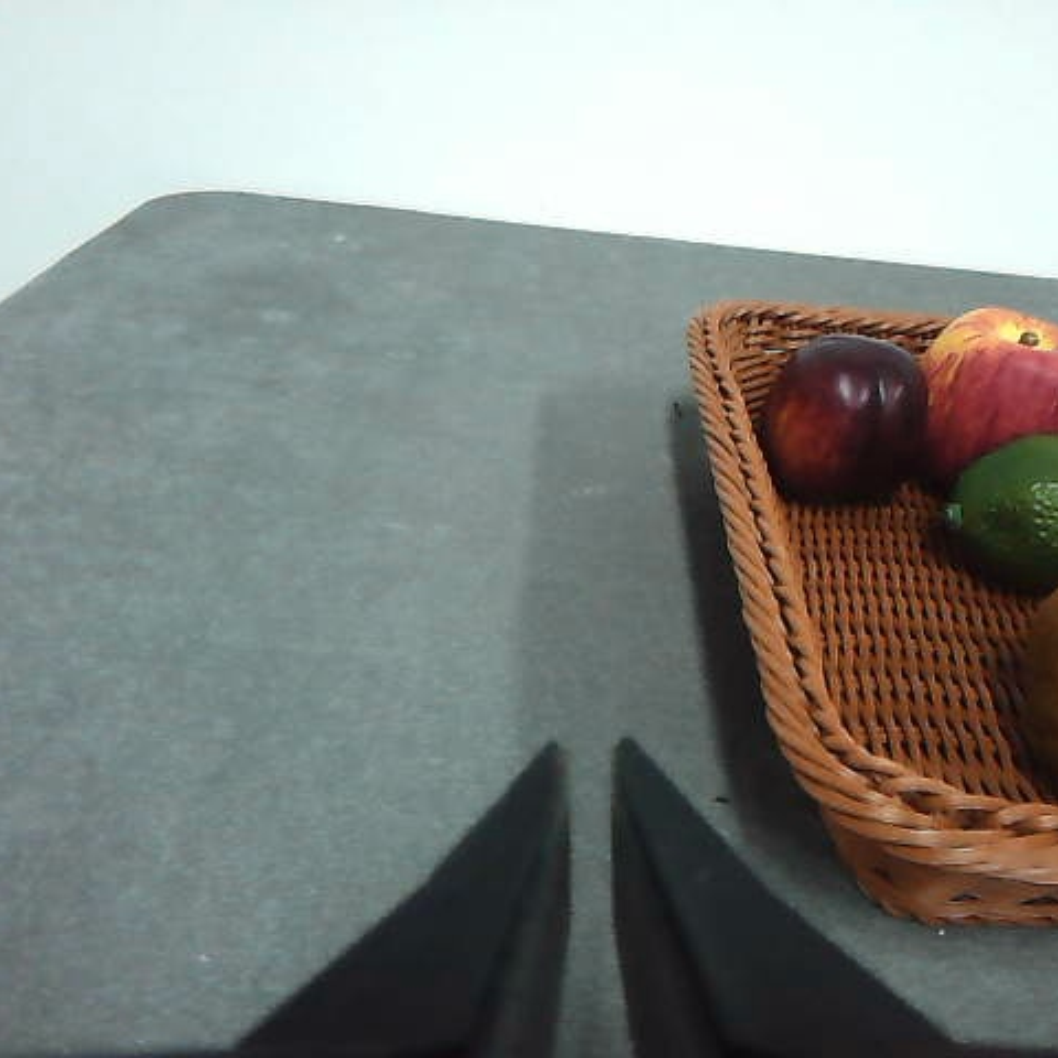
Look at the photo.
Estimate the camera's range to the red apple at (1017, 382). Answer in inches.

roughly 14.6 in

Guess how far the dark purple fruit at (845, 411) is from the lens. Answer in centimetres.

roughly 36.9 cm

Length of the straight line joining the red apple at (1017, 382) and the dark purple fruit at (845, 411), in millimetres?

roughly 64 mm

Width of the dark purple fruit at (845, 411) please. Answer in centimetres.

roughly 6.2 cm

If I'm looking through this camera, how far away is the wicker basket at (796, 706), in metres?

roughly 0.221 m

